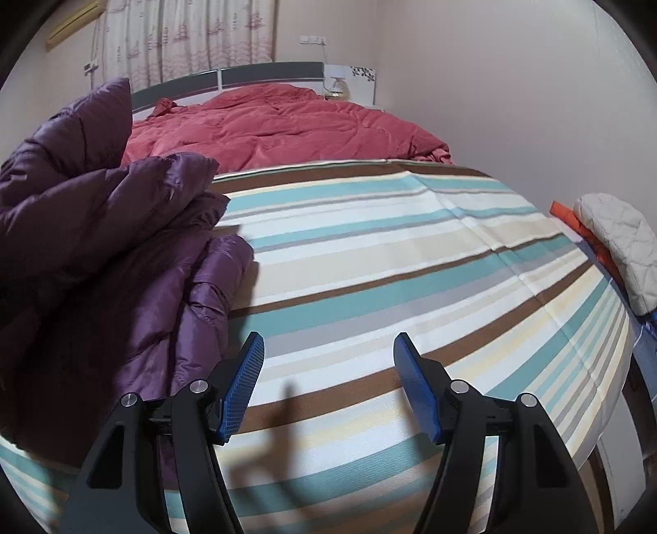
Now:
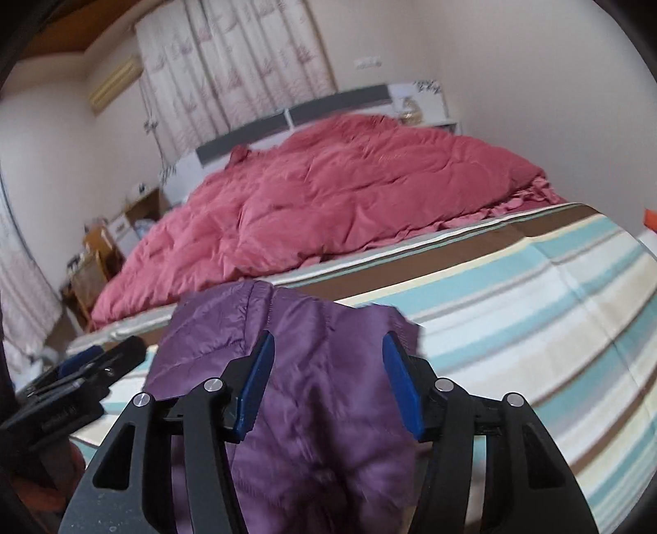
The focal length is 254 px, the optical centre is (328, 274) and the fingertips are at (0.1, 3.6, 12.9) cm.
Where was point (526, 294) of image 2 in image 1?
[397, 203]
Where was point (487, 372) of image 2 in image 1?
[341, 248]
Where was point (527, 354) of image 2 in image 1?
[391, 241]
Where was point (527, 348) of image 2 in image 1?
[391, 237]
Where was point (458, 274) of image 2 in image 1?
[331, 184]
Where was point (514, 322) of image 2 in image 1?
[380, 218]
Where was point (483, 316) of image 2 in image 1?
[347, 210]
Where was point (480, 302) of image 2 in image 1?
[347, 201]
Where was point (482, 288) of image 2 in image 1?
[352, 194]
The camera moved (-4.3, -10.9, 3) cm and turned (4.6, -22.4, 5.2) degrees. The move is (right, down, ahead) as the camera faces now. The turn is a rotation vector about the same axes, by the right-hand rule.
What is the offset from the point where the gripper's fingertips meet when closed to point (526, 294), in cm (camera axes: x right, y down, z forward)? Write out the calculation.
Same point in image 1: (397, 203)
Lens distortion: too large to triangulate
Estimated depth ≈ 24.1 cm
Right of the camera ≈ 24.4 cm
Down from the camera ≈ 2.5 cm
From the fingertips = (right, down, depth) - fingertips = (24.4, 2.5, 24.1) - (0.1, 3.6, 12.9) = (24.3, -1.1, 11.2) cm
Would closing now pinch that exact spot? no
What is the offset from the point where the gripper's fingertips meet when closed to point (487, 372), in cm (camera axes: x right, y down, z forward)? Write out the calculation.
Same point in image 1: (341, 248)
Lens distortion: too large to triangulate
Estimated depth ≈ 19.7 cm
Right of the camera ≈ 15.5 cm
Down from the camera ≈ 9.5 cm
From the fingertips = (right, down, depth) - fingertips = (15.5, 9.5, 19.7) - (0.1, 3.6, 12.9) = (15.4, 5.9, 6.8) cm
Would closing now pinch that exact spot? no
